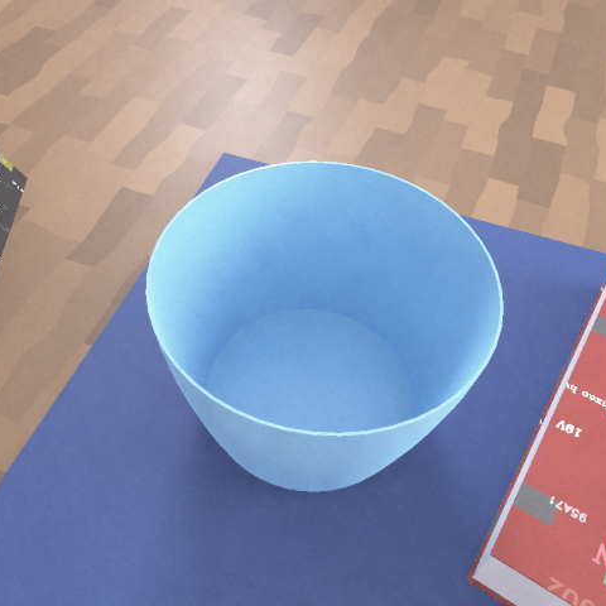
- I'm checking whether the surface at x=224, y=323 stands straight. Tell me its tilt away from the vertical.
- 15°
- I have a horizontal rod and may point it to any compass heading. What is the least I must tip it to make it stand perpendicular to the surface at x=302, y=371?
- 90°
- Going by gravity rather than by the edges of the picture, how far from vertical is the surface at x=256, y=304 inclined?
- 15°
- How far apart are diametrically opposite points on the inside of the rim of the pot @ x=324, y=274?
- 0.130 meters
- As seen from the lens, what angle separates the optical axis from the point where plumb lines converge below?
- 39°
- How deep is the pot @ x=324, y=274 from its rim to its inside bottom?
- 0.084 meters
